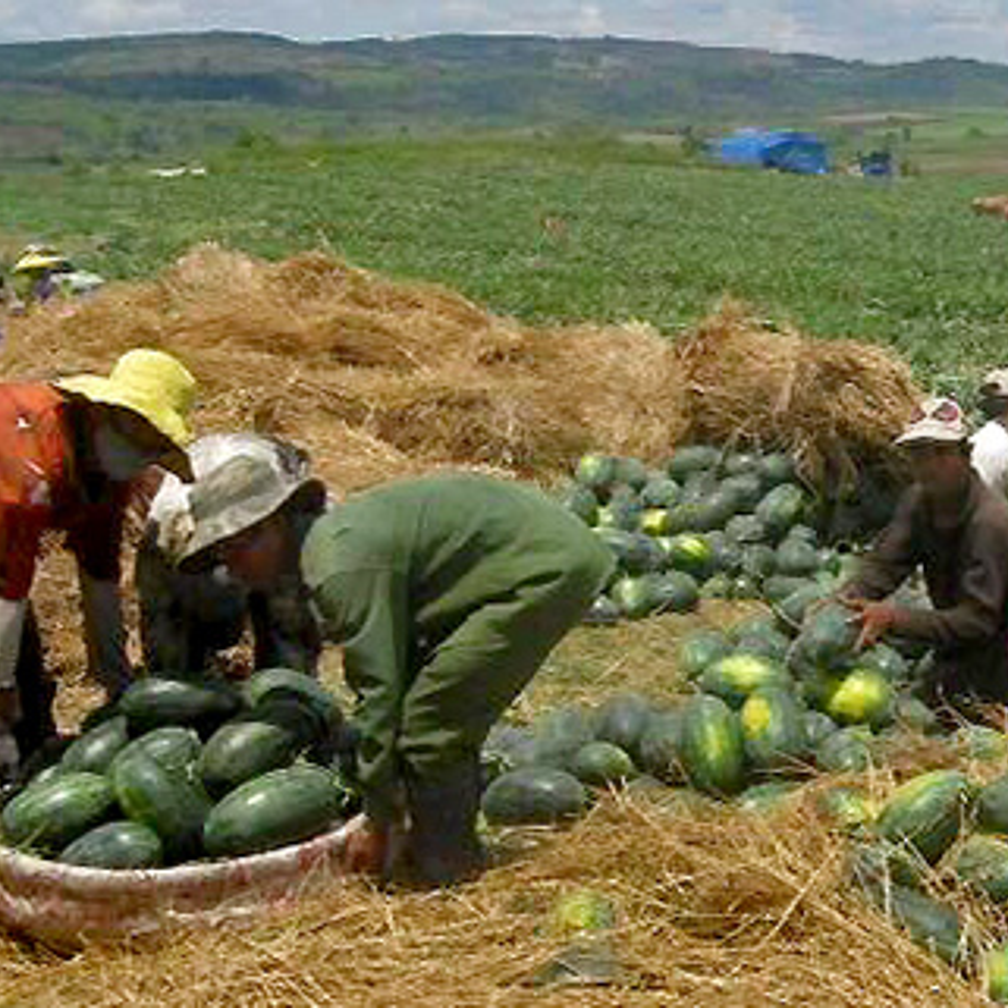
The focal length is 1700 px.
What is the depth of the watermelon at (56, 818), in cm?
580.1
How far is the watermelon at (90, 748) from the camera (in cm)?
603.7
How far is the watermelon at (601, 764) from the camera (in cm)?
706.6
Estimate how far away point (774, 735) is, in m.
7.21
